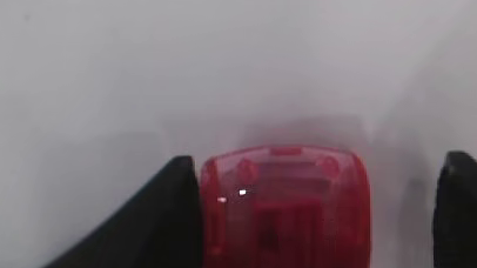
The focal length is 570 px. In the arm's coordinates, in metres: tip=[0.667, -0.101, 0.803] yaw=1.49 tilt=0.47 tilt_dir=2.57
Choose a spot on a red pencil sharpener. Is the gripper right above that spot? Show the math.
Red pencil sharpener: at (286, 242)
Going straight down, the gripper lands at: (312, 166)
Offset right in the image ≈ -0.007 m
Offset up in the image ≈ -0.015 m
Image right, in the arm's axes = (cos(yaw), sin(yaw)) = (cos(1.49), sin(1.49)) = (0.081, 0.997)
Image up, in the arm's axes = (-sin(yaw), cos(yaw)) = (-0.997, 0.081)
Move = offset right × image right + offset up × image up = -0.007 × (0.081, 0.997) + (-0.015) × (-0.997, 0.081) = (0.014, -0.008) m
New position = tip + move = (0.667, -0.101) + (0.014, -0.008) = (0.681, -0.109) m
Length of the move = √(0.014² + (-0.008)²) = 0.016 m
Lined up (within 0.02 m)? 0.016 < 0.02, so yes
